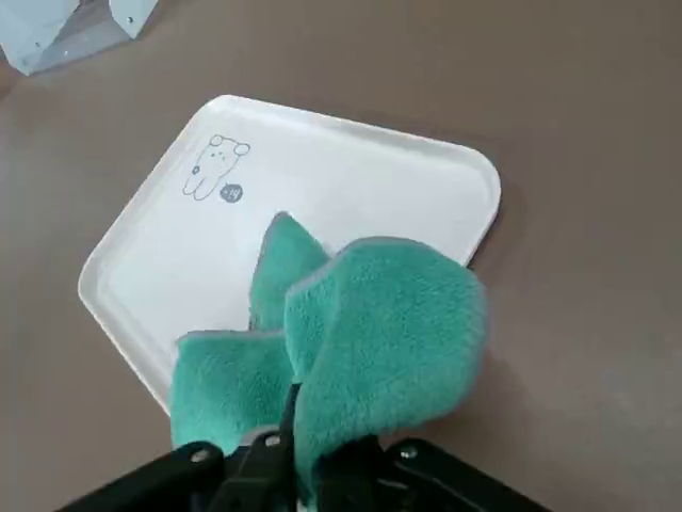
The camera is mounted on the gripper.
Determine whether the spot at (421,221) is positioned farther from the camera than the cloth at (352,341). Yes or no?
Yes.

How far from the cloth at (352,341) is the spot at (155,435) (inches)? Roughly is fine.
8

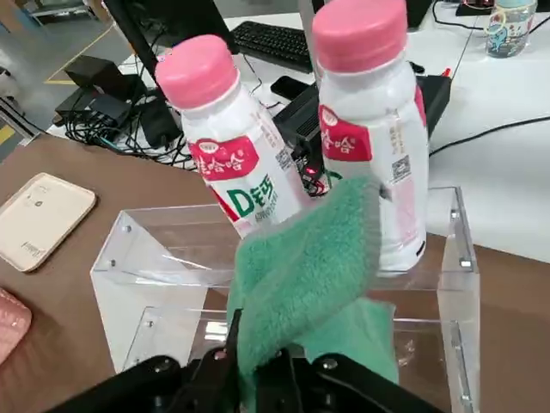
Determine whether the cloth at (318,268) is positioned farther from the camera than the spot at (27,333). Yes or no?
No.

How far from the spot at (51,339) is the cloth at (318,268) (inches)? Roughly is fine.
25

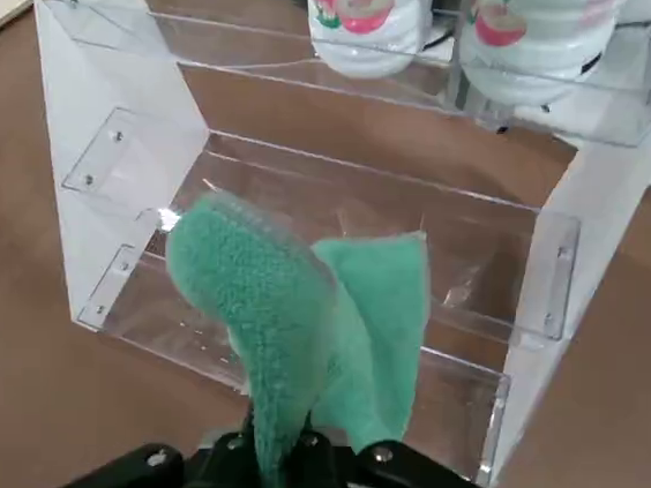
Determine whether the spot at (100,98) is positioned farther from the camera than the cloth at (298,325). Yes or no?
Yes.

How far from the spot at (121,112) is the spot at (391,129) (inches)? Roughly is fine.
10

